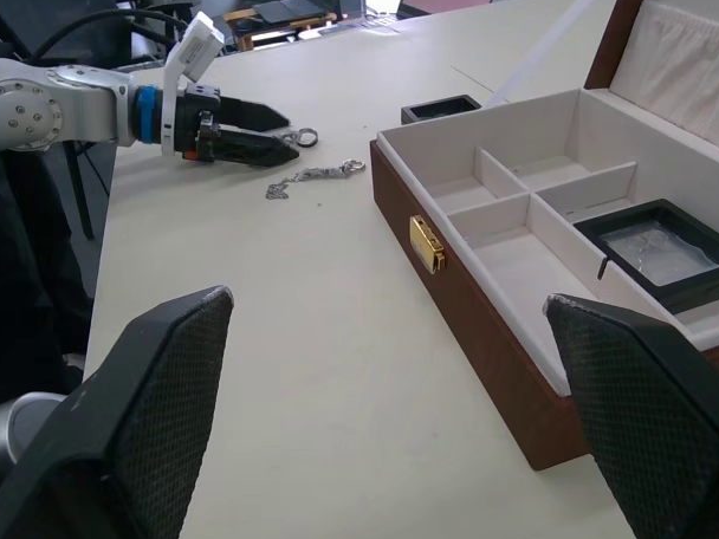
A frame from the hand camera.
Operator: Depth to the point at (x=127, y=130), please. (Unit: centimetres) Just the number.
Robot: 39.3
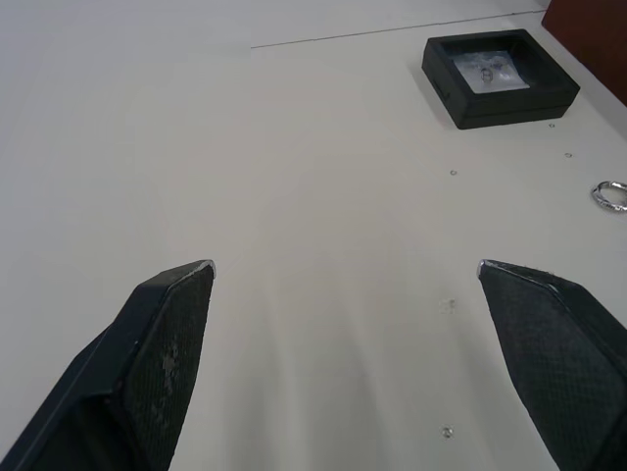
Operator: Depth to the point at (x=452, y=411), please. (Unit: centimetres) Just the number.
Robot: 13.3
